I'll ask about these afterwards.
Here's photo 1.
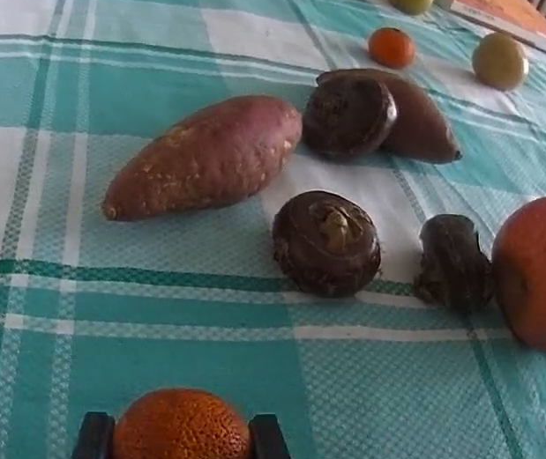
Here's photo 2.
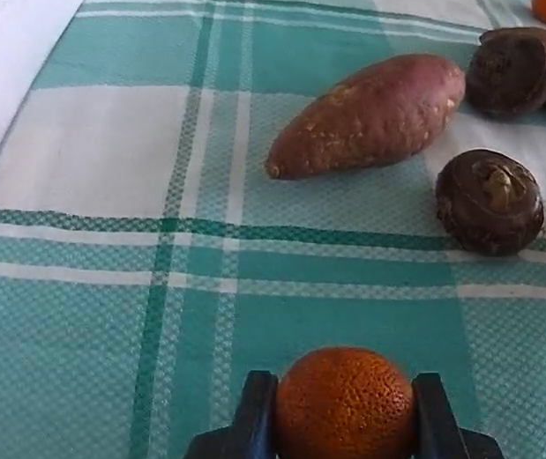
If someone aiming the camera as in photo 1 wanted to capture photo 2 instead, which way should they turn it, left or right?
left
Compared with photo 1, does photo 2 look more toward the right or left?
left
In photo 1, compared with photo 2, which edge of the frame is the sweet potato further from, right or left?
right
